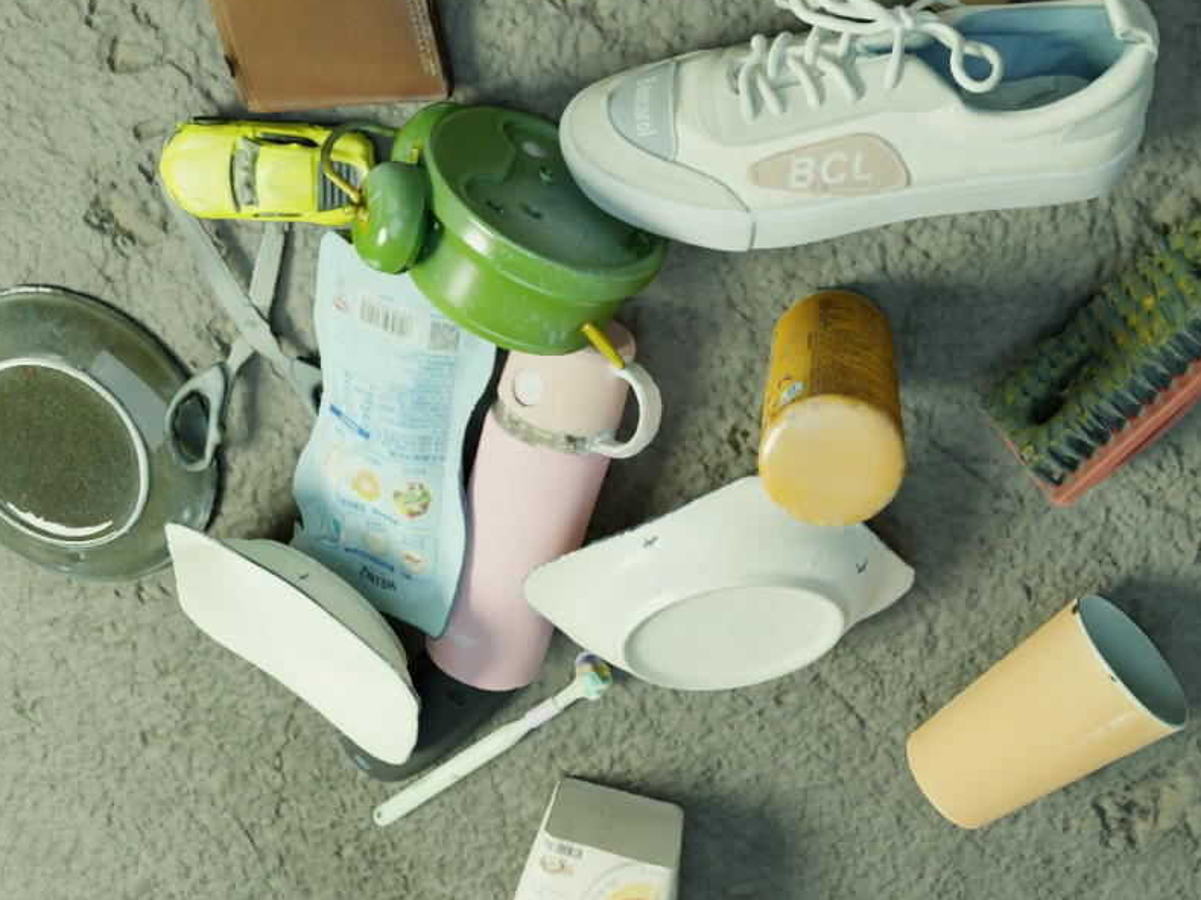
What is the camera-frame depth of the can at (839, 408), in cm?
61.0
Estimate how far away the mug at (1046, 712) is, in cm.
70.8
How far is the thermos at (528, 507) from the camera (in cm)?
70.2
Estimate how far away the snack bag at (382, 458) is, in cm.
69.8
